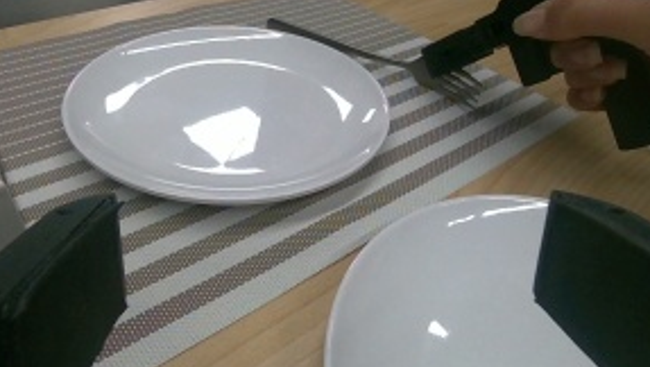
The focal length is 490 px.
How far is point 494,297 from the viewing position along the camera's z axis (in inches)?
9.08

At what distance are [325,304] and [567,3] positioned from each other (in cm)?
19.3

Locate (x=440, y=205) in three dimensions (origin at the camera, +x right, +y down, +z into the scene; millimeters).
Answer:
(55, 10, 242)

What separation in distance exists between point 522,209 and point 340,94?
14.6 cm

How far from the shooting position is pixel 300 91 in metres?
0.345

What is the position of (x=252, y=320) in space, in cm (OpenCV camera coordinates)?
(-3.1, 5.9, 20.7)

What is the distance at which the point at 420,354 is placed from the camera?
20.2cm

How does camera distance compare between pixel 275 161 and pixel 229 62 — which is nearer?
pixel 275 161

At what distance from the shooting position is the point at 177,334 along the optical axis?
0.197 meters

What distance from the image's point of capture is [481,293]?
0.231 m

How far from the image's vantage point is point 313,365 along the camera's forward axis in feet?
0.643

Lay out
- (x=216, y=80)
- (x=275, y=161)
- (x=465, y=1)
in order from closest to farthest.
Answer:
1. (x=275, y=161)
2. (x=216, y=80)
3. (x=465, y=1)

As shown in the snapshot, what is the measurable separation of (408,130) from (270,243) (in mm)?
139

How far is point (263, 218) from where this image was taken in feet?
0.832

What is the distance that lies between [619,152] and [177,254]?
29.5 cm

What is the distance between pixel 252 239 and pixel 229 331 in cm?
5.3

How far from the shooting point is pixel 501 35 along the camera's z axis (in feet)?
1.008

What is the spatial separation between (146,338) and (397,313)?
0.104 meters

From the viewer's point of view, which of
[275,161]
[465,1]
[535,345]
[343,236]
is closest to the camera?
[535,345]

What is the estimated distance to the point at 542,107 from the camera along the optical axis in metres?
0.378

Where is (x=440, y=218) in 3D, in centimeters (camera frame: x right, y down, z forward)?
(5.4, 1.7, 24.0)

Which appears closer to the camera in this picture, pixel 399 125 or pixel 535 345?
pixel 535 345

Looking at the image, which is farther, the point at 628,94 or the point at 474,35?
the point at 474,35
